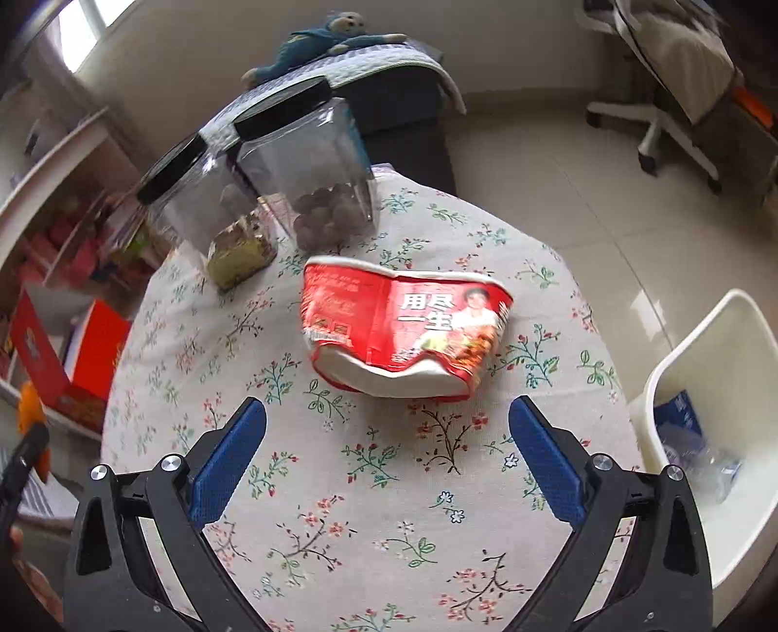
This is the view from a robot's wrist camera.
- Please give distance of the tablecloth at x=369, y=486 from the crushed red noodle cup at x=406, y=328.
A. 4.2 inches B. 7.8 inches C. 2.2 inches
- A
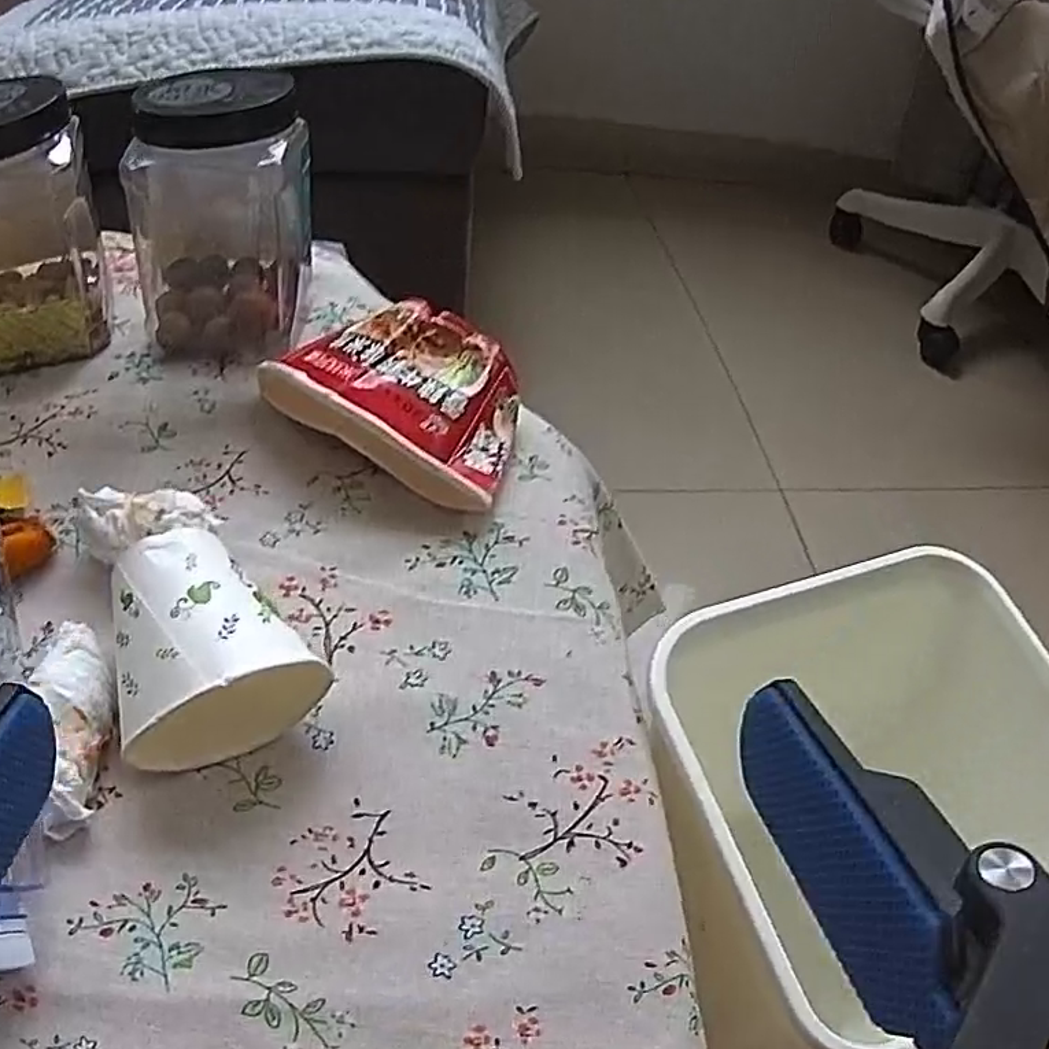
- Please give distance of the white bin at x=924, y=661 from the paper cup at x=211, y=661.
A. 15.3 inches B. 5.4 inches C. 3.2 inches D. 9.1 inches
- A
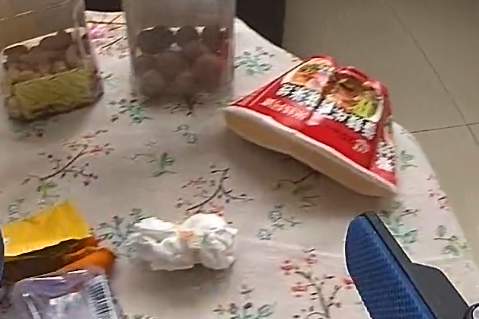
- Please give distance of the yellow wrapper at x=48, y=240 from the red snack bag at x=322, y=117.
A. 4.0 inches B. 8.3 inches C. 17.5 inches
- B
